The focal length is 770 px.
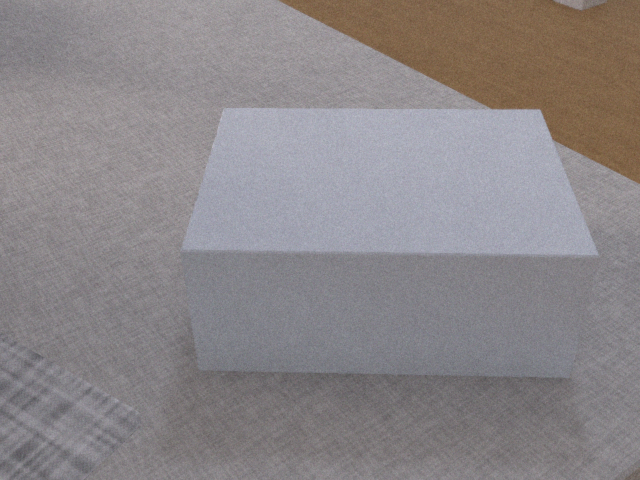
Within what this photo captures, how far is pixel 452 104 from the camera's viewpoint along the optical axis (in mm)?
609

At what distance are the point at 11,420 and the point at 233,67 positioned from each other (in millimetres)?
396

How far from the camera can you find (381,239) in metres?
0.341

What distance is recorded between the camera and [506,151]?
1.314 feet

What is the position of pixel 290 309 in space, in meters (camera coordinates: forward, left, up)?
(0.355, 0.014, -0.032)

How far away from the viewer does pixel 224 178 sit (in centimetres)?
38.4

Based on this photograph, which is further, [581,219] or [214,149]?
[214,149]

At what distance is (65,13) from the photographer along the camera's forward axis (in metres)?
0.781

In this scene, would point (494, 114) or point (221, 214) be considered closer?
point (221, 214)

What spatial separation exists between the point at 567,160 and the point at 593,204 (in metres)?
0.055

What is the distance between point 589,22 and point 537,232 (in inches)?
116.03

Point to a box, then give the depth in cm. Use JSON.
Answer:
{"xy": [387, 245], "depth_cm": 33.8}

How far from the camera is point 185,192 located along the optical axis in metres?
0.513

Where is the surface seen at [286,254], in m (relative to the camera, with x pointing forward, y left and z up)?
(0.336, 0.015, -0.006)

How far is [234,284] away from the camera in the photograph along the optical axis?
0.348 m

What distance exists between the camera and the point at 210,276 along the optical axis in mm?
345

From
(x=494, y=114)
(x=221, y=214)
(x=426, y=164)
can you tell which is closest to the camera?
(x=221, y=214)

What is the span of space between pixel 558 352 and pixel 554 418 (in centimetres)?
3.1
